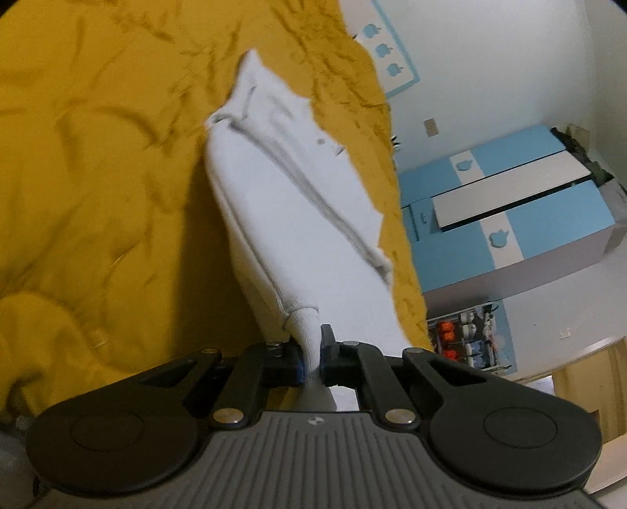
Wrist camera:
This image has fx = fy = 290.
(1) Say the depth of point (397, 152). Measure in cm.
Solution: 209.1 centimetres, roughly.
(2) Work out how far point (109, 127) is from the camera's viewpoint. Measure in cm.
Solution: Depth: 13.7 centimetres.
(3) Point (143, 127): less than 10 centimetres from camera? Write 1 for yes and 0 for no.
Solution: 0
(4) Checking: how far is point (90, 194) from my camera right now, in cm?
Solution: About 11.6 centimetres from the camera.
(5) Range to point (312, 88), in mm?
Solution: Roughly 700 millimetres.
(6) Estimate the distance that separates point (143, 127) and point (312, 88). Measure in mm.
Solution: Close to 656 millimetres.
